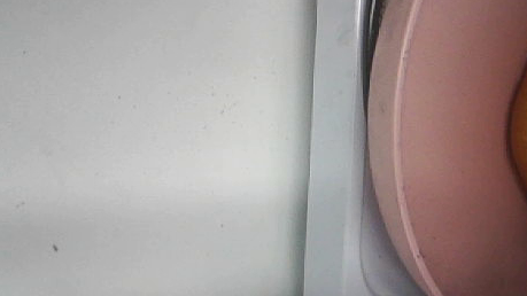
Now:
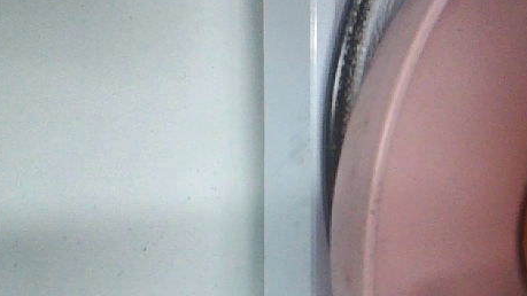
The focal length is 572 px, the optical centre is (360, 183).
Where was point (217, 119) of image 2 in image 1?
[278, 17]
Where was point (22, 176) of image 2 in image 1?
[143, 39]
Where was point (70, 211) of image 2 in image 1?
[174, 72]
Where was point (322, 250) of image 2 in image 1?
[359, 109]
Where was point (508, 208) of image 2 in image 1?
[500, 99]
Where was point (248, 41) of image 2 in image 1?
out of view
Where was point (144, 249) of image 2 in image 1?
[222, 110]
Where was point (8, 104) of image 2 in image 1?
out of view
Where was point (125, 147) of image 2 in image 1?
[213, 29]
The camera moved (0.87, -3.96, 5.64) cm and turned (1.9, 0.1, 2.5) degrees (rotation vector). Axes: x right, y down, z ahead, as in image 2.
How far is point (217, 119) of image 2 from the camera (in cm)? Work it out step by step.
Same point in image 1: (278, 17)
Lens distortion: small
With the camera's turn undone = (278, 17) rotated by (-1.9, -0.1, -2.5) degrees = (271, 41)
Shift in y = 41 - 119 = -78 px
Pixels from centre = 41 - 183 = -142 px
Depth = (focal length * move down - pixels from centre * move ahead) / shift = (572 * (-3.96) - (-142) * 5.64) / (-78) = (-2265.12 - (-800.88)) / (-78) = -1464.24 / (-78) = 18.8 cm
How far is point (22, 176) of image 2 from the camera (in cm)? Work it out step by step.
Same point in image 1: (143, 39)
Lens distortion: small
With the camera's turn undone = (143, 39) rotated by (-1.9, -0.1, -2.5) degrees = (138, 68)
Shift in x = 138 - 22 = 116 px
Pixels from centre = 138 - 360 = -222 px
Depth = (focal length * move right - pixels from centre * move ahead) / shift = (572 * 0.87 - (-222) * 5.64) / 116 = (497.64 - (-1252.08)) / 116 = 1749.72 / 116 = 15.1 cm
